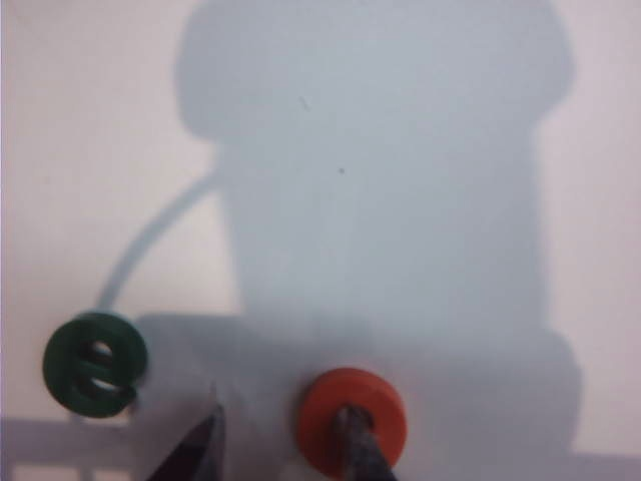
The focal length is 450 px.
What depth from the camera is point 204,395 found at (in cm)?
10.9

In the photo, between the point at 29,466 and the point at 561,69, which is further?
the point at 29,466

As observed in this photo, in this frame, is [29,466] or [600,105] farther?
[29,466]

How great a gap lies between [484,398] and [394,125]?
64 millimetres

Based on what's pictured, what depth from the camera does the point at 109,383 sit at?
105 mm

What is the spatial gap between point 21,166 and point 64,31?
0.105 feet

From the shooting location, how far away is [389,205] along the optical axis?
0.099 m

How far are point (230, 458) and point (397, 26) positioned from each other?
0.105 metres

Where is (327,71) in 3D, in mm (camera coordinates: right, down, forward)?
(0, -35, 97)

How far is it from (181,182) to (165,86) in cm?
2.1

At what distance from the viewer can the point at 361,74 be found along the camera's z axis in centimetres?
9.6

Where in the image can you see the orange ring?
(323, 403)

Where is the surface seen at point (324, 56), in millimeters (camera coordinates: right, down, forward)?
(0, -38, 96)

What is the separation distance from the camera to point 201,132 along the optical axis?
10.1 centimetres

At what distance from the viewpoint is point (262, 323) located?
0.346 feet

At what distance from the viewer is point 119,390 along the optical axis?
0.348ft

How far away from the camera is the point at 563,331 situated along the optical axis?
100 mm
